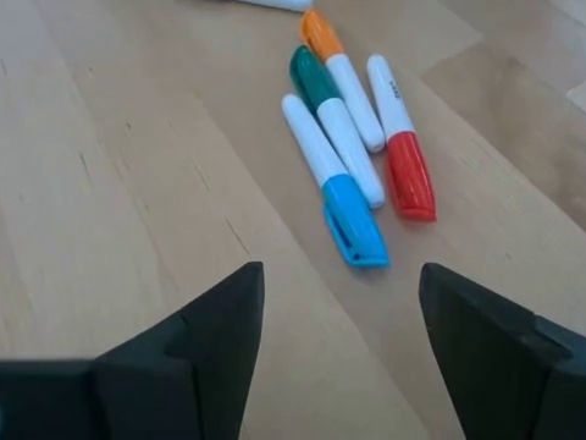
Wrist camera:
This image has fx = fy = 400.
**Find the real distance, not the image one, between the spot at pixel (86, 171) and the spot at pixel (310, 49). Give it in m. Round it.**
0.12 metres

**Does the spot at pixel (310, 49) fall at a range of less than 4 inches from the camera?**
no

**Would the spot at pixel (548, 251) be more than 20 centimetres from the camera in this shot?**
no

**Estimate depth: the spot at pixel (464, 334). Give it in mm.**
82 millimetres

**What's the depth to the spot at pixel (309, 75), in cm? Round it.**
18 centimetres

